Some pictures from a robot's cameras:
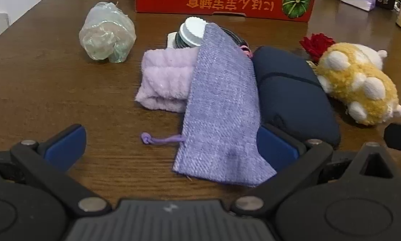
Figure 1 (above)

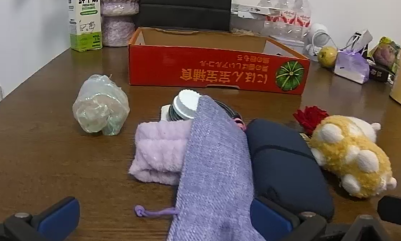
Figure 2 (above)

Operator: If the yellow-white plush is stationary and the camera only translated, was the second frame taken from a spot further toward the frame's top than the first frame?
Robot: yes
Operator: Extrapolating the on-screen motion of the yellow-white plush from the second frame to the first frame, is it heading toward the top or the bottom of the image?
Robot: the top
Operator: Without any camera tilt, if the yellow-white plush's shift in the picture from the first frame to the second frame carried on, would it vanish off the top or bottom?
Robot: bottom
